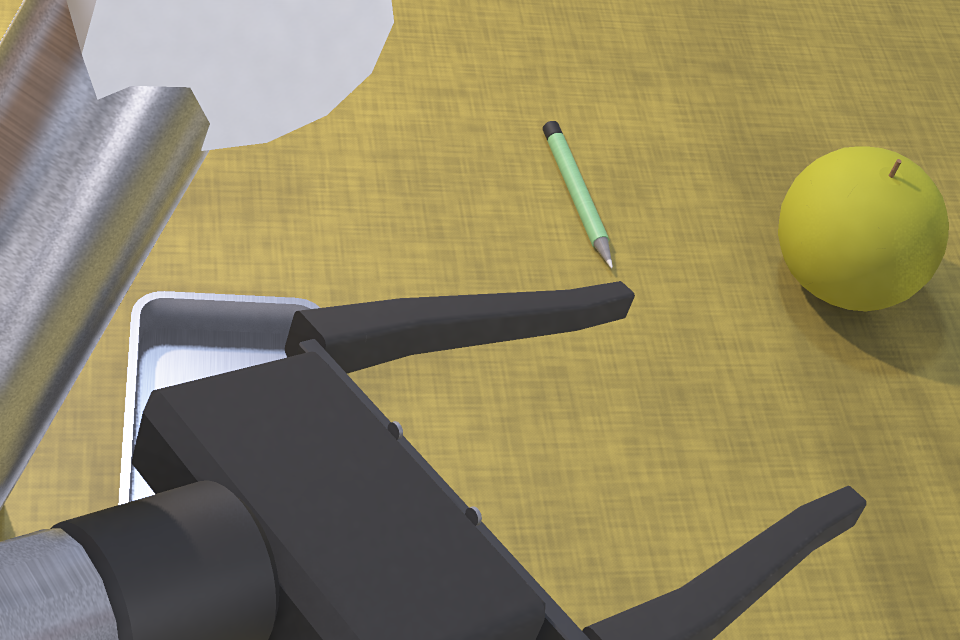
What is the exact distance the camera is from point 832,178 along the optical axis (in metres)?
0.768

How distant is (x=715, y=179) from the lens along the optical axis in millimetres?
852

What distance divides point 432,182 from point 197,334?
0.157 meters

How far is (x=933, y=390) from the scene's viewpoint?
78.6cm

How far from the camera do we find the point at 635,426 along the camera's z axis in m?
0.739

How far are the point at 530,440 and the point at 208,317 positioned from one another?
155 millimetres

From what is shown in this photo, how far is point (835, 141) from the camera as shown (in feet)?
2.916

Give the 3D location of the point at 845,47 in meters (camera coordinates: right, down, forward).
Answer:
(0.214, -0.160, 0.943)

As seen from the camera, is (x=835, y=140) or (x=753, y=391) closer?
(x=753, y=391)

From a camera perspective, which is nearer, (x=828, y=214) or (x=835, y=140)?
(x=828, y=214)

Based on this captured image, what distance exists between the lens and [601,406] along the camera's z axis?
0.743 m

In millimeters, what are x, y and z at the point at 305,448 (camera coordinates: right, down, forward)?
(-43, 32, 400)

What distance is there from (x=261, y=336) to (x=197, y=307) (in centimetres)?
3.4

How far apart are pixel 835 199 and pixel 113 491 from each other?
1.174 ft

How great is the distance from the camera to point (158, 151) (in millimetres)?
280

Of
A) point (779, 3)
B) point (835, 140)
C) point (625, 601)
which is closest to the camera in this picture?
point (625, 601)

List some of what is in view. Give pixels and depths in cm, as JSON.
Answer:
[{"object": "pen", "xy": [578, 190], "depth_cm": 81.6}]

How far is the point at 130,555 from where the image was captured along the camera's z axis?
1.131 feet
